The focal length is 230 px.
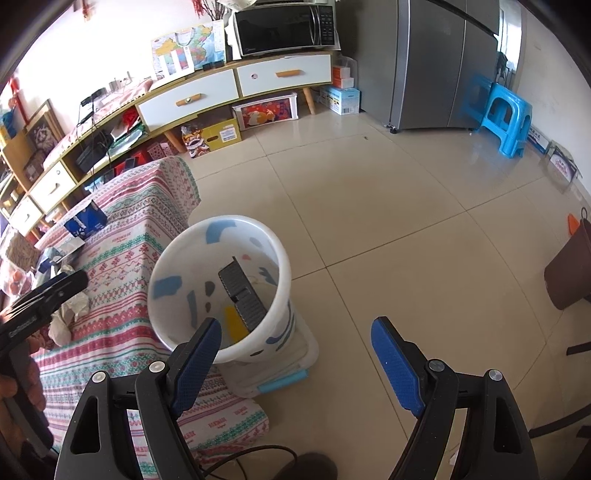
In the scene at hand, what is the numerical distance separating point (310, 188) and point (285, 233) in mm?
210

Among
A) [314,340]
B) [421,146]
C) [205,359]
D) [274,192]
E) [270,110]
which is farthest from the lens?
[270,110]

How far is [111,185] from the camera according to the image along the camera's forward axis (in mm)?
380

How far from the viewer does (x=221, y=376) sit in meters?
0.360

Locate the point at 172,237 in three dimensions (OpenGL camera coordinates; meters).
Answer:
(-0.228, 0.042, -0.371)

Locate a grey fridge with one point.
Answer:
(443,62)

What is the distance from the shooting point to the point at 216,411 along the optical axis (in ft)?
0.849

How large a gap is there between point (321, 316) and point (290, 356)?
0.179 meters

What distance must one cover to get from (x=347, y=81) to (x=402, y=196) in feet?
2.672

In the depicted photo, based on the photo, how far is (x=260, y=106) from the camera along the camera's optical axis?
3.180 ft

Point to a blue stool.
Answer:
(502, 114)

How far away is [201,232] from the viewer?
0.972 feet

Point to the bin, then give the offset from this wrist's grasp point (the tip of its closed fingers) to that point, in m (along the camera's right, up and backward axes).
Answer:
(166, 258), offset (-0.179, 0.038, -0.145)

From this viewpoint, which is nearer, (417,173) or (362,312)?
(362,312)

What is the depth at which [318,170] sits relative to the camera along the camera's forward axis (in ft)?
2.655

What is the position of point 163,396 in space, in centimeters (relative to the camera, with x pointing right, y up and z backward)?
(-4.5, -4.6, -5.7)

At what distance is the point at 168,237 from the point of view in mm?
355

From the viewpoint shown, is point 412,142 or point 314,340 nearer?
point 314,340

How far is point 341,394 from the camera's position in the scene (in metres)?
0.426

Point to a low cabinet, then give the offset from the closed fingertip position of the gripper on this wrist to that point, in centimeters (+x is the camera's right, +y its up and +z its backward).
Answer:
(222, 92), offset (-35.0, 81.6, -67.6)

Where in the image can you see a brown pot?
(569,273)

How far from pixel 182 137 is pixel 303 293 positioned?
933 millimetres
